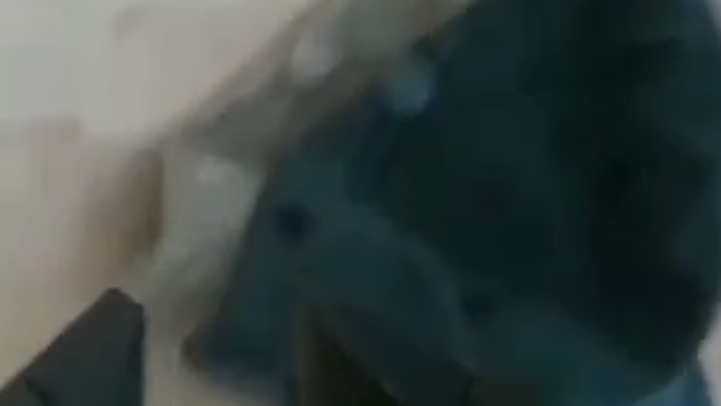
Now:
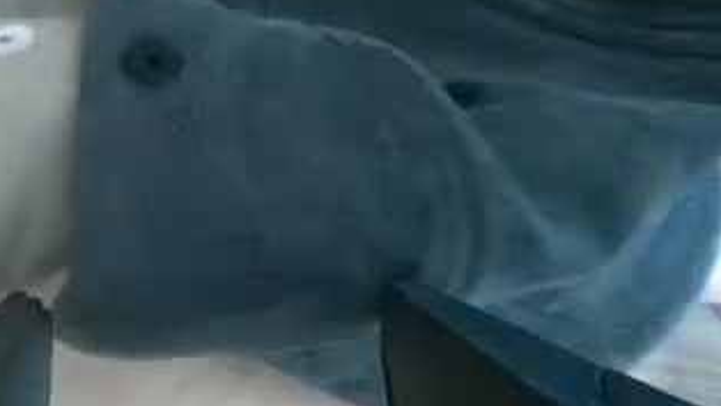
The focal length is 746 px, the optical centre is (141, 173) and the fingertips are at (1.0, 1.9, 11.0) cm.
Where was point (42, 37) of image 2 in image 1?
[238, 178]
